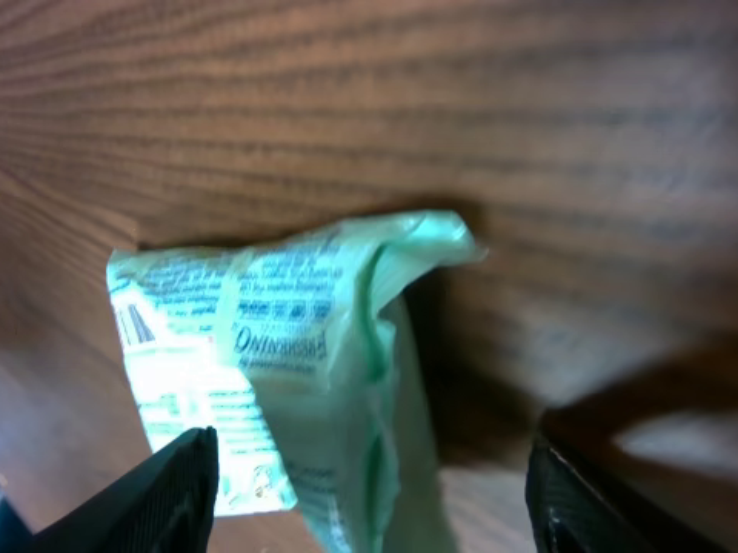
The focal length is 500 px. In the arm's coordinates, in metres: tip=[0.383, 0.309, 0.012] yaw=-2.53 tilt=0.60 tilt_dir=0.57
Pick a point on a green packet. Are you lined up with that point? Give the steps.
Green packet: pixel (265, 327)
Where the gripper would land if lowered straight down: (371, 457)
Error right in the picture: about -0.017 m
Error up in the picture: about 0.026 m
Picture right, in the arm's axes = (cos(yaw), sin(yaw)) = (cos(-2.53), sin(-2.53)) = (-0.819, -0.574)
Picture up, in the arm's axes = (-sin(yaw), cos(yaw)) = (0.574, -0.819)
Move = error right * picture right + error up * picture up = -0.017 * (-0.819, -0.574) + 0.026 * (0.574, -0.819) = (0.029, -0.012) m
Goal = tip + move = (0.383, 0.309) + (0.029, -0.012) = (0.412, 0.297) m
Length of the move = sqrt(0.029^2 + (-0.012)^2) = 0.031 m
Lined up (within 0.02 m)? 0.031 >= 0.02, so no
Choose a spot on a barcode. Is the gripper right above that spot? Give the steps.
Barcode: pixel (132, 327)
Where the gripper would land if lowered straight down: (371, 457)
Error right in the picture: about -0.064 m
Error up in the picture: about 0.011 m
Picture right, in the arm's axes = (cos(yaw), sin(yaw)) = (cos(-2.53), sin(-2.53)) = (-0.819, -0.574)
Picture up, in the arm's axes = (-sin(yaw), cos(yaw)) = (0.574, -0.819)
Move = error right * picture right + error up * picture up = -0.064 * (-0.819, -0.574) + 0.011 * (0.574, -0.819) = (0.059, 0.028) m
Goal = tip + move = (0.383, 0.309) + (0.059, 0.028) = (0.442, 0.337) m
Length of the move = sqrt(0.059^2 + 0.028^2) = 0.065 m
Lined up (within 0.02 m)? 0.065 >= 0.02, so no
